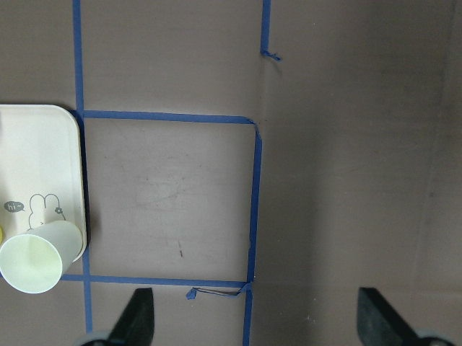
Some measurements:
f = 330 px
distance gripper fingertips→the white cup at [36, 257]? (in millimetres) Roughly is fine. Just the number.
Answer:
405
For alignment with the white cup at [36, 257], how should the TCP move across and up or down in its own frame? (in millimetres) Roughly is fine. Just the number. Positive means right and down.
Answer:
-280, 88
